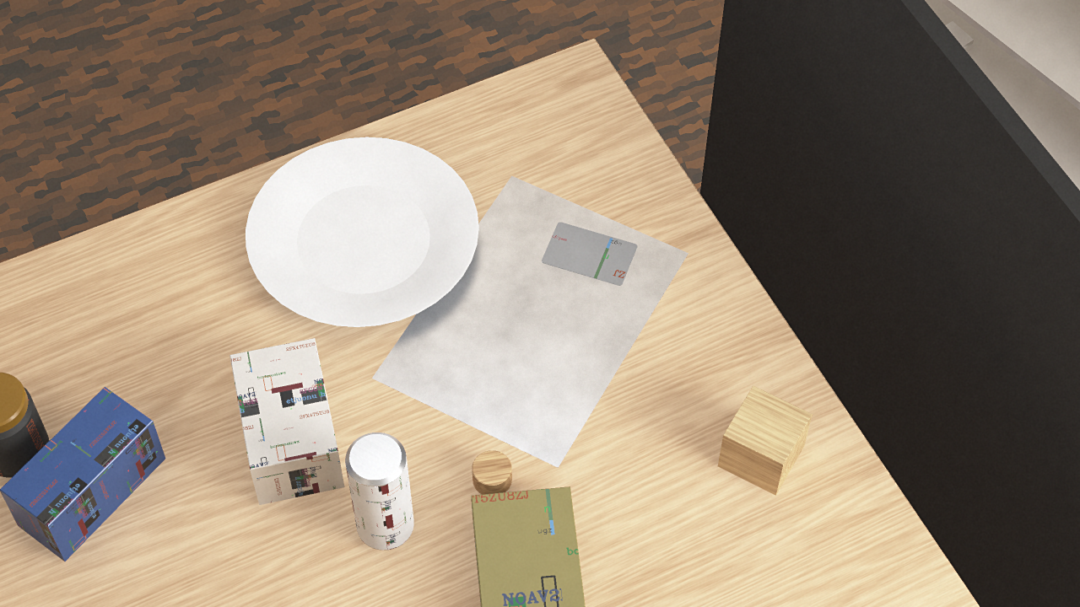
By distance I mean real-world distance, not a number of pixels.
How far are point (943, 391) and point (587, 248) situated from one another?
423 millimetres

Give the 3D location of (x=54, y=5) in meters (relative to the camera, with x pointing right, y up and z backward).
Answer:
(-0.748, 0.460, -2.888)

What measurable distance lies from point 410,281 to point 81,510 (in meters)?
0.399

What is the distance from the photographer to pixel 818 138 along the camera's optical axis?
2047mm

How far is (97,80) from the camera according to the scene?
110.47 inches

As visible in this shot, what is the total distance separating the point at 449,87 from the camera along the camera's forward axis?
2.802 metres

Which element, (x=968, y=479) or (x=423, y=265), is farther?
(x=968, y=479)

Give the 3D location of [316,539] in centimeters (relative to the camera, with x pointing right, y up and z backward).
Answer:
(-20.5, -21.7, -172.5)

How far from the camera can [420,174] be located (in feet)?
6.361

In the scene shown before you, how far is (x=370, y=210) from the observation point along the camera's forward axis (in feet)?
6.315

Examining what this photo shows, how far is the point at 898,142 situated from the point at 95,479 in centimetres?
84.5

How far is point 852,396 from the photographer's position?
2.236 m

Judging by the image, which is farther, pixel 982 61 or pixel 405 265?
pixel 982 61

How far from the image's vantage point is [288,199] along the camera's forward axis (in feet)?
6.307

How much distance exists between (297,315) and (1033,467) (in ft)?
2.463

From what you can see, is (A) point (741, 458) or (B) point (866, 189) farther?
(B) point (866, 189)

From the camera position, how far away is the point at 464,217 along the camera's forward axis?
1904 millimetres
